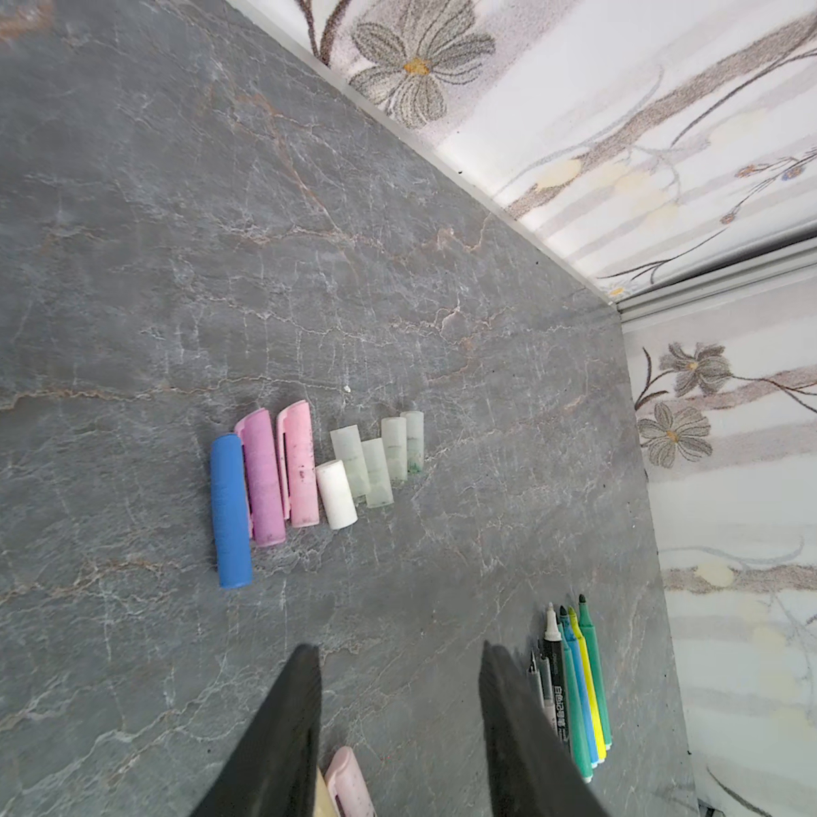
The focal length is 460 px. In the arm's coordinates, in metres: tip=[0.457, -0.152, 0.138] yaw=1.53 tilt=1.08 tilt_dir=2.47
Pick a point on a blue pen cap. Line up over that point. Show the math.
Blue pen cap: at (228, 452)
Where the gripper would land: (154, 624)
Gap right in the image ≈ 0.013 m
Gap up in the image ≈ 0.063 m
Image right, in the arm's axes = (cos(yaw), sin(yaw)) = (cos(1.53), sin(1.53)) = (0.041, 0.999)
Image up, in the arm's axes = (-sin(yaw), cos(yaw)) = (-0.999, 0.041)
Move = gap right × image right + gap up × image up = 0.013 × (0.041, 0.999) + 0.063 × (-0.999, 0.041) = (-0.062, 0.016) m
Target = tip + move = (0.457, -0.152) + (-0.062, 0.016) = (0.395, -0.136) m
Distance to move = √((-0.062)² + 0.016²) = 0.064 m
Lined up already (within 0.02 m)? 0.064 ≥ 0.02, so no
